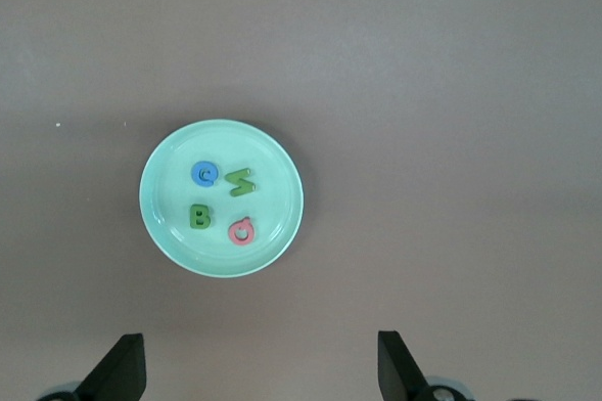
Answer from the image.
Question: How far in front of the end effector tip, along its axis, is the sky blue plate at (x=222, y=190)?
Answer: about 337 mm

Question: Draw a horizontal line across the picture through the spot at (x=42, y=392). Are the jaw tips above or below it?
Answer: above

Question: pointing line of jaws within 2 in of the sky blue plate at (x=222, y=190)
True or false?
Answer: false

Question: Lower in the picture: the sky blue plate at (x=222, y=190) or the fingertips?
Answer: the fingertips

